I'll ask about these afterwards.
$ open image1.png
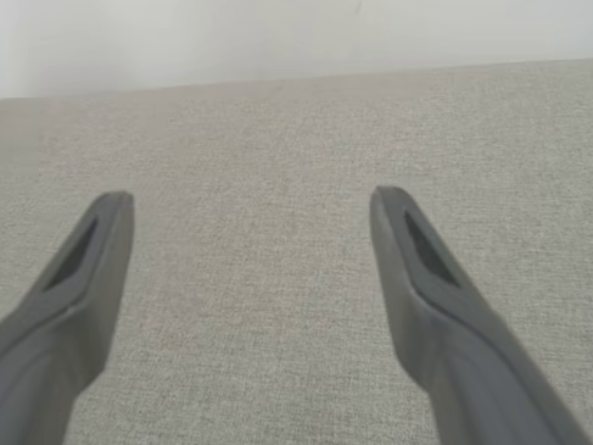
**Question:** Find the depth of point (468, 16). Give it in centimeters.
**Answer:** approx. 59.7 centimetres

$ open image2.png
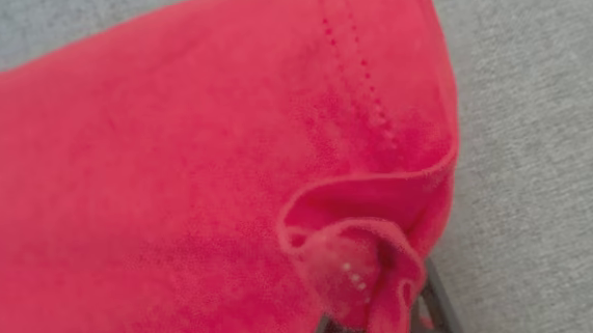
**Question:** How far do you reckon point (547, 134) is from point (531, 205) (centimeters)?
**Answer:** approx. 1.9 centimetres

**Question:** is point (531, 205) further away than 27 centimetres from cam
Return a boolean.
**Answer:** false

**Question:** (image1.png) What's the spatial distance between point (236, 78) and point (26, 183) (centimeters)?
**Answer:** approx. 34.7 centimetres

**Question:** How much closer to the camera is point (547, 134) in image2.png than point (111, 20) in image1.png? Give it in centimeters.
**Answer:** 56.5 centimetres

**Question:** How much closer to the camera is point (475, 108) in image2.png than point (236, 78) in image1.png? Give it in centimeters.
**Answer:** 57.0 centimetres

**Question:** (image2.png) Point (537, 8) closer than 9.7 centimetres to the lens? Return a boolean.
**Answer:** false

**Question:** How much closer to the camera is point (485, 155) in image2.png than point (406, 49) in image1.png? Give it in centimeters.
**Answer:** 51.1 centimetres

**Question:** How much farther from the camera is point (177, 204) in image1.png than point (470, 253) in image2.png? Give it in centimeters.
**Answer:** 23.7 centimetres

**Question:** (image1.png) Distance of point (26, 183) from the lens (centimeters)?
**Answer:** approx. 40.0 centimetres

